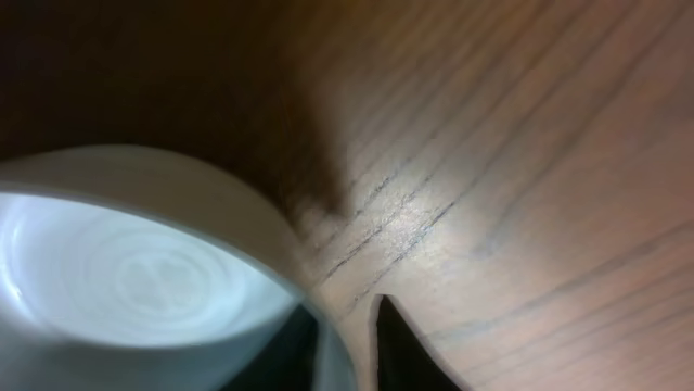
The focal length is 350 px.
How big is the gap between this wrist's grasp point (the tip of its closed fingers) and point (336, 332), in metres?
0.05

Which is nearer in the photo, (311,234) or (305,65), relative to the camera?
(305,65)

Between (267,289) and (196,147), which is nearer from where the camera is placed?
(196,147)

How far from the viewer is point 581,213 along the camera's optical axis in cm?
12.2

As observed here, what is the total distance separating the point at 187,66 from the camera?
86 millimetres

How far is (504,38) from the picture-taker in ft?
0.30

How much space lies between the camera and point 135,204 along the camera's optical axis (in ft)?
0.32

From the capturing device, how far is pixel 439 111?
98 millimetres

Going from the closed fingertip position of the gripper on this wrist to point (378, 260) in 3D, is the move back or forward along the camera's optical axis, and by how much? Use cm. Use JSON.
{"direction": "forward", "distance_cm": 2.7}

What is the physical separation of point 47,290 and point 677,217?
0.22 metres

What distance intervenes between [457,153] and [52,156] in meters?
0.11

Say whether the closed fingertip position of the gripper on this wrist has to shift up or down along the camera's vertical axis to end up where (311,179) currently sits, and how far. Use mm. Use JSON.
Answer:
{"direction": "up", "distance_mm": 39}

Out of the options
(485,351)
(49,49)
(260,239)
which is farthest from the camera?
(485,351)

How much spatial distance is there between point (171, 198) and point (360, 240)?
59 mm

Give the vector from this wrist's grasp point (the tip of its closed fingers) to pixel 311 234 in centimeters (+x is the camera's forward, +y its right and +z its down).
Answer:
(1.8, -1.0, -2.2)

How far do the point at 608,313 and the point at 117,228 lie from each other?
191 millimetres

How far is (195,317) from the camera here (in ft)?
0.41

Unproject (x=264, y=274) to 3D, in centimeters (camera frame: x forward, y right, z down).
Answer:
(11.6, -2.6, 2.6)

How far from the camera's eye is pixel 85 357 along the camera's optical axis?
131 mm

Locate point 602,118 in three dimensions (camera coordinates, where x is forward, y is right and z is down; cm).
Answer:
(10.5, 7.8, -2.3)

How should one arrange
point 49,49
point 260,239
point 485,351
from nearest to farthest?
point 49,49, point 260,239, point 485,351

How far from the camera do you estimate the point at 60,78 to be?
84mm

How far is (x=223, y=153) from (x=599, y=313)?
0.536 feet

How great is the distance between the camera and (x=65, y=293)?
4.55 inches

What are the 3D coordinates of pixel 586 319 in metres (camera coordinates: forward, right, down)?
(0.150, 0.104, 0.054)

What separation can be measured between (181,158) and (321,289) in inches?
2.51

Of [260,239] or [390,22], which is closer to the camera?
[390,22]
